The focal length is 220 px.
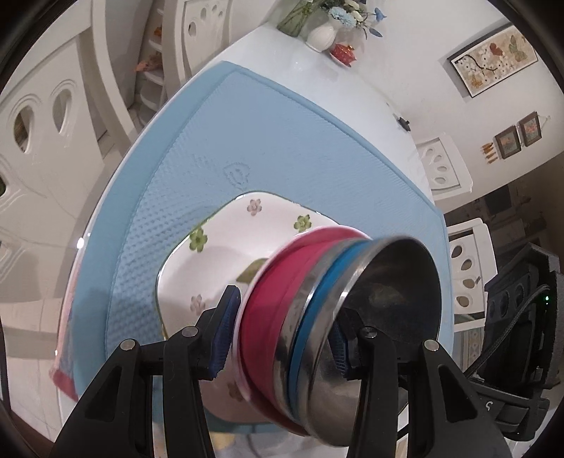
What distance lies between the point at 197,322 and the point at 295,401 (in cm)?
5.5

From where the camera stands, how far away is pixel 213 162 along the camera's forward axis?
0.698ft

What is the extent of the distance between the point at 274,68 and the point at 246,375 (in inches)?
20.46

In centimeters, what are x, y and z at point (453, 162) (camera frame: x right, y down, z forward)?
(74.3, -30.9, 66.6)

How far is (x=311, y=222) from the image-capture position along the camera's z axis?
0.20 m

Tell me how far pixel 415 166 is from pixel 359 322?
742 mm

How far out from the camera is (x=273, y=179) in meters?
0.25

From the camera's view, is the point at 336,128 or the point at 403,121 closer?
the point at 336,128

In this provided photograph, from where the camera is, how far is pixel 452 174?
663mm

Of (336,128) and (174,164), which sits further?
(336,128)

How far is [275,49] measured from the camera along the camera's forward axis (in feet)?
1.42

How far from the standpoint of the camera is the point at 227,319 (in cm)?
9.3

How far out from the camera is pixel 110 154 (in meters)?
0.79

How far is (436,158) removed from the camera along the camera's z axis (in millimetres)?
739

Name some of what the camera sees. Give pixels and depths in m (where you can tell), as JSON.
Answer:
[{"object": "white floral plate", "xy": [225, 254], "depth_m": 0.155}, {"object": "small red dish", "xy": [343, 53]}, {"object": "blue mat", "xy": [282, 140], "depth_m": 0.277}]

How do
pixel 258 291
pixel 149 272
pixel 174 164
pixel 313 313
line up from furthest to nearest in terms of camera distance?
pixel 174 164 → pixel 149 272 → pixel 258 291 → pixel 313 313

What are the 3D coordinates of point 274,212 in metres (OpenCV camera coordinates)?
(-0.004, -0.018, 0.178)

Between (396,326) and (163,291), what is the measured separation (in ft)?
0.54
